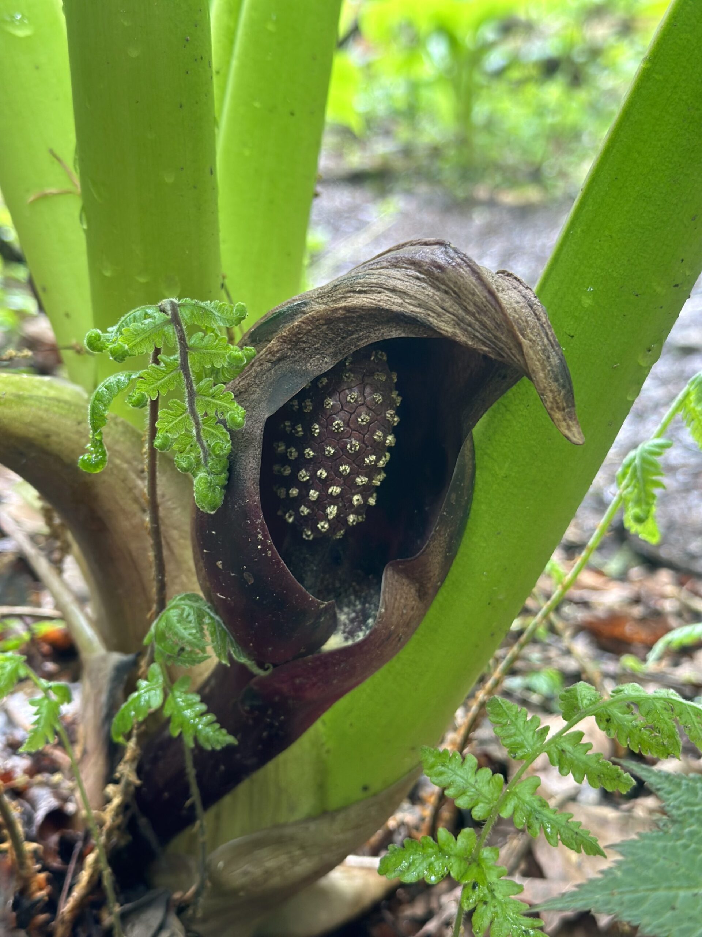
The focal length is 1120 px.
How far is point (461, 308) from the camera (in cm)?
20.3
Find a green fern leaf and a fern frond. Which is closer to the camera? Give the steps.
Green fern leaf: pixel (642, 487), depth ≈ 26.4 cm
Fern frond: pixel (193, 634), depth ≈ 22.3 cm
Compare the depths: 22.3 < 26.4
Answer: fern frond
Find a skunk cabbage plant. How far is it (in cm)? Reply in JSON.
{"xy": [349, 489], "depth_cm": 22.6}
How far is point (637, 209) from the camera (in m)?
0.228
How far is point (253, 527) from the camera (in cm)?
21.4
